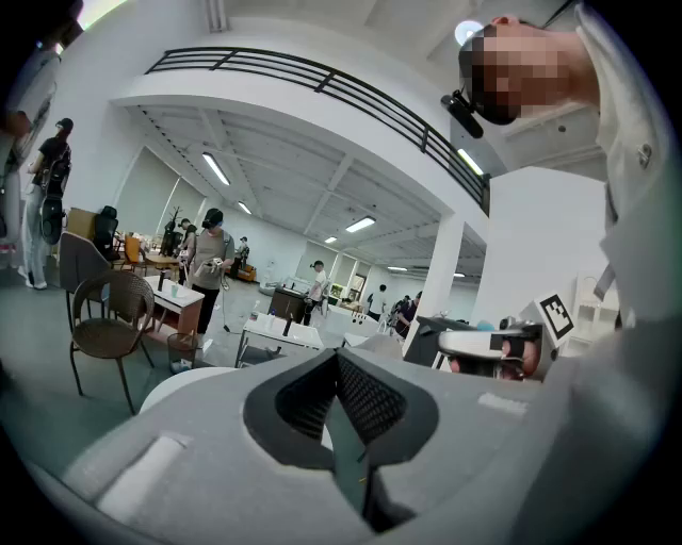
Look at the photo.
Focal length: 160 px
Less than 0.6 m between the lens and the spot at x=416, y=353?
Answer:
No.
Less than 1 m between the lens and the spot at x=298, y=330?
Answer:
No.
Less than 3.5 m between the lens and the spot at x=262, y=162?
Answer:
Yes.
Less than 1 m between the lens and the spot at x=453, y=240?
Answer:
No.
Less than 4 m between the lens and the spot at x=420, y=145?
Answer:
Yes.
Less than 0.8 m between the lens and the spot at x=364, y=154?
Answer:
No.
